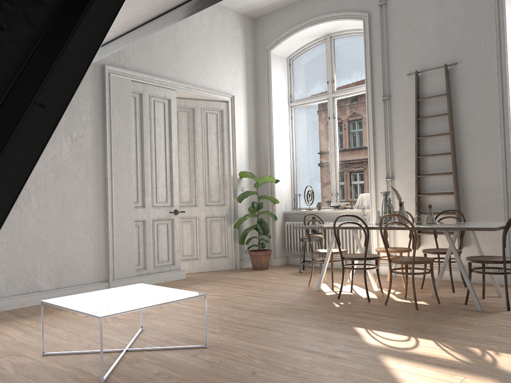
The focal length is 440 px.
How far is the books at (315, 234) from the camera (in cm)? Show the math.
Edges: (305, 234), (322, 234)
Actual span ≈ 27.0 cm
Apparent span = 322 − 305 = 17 px
Depth = focal length × actual span ÷ apparent span = 440 × 27.0 ÷ 17 = 698.8 cm
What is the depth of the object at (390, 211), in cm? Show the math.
Edges: (389, 198), (390, 221)
Actual span ≈ 27.4 cm
Apparent span = √((390 − 389)² + (221 − 198)²) = 23 px
Depth = focal length × actual span ÷ apparent span = 440 × 27.4 ÷ 23 = 524.2 cm
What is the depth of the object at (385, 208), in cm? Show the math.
Edges: (385, 191), (386, 223)
Actual span ≈ 39.0 cm
Apparent span = √((386 − 385)² + (223 − 191)²) = 32 px
Depth = focal length × actual span ÷ apparent span = 440 × 39.0 ÷ 32 = 536.2 cm
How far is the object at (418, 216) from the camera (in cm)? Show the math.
Edges: (419, 201), (423, 222)
Actual span ≈ 23.5 cm
Apparent span = √((423 − 419)² + (222 − 201)²) = 21 px
Depth = focal length × actual span ÷ apparent span = 440 × 23.5 ÷ 21 = 492.4 cm
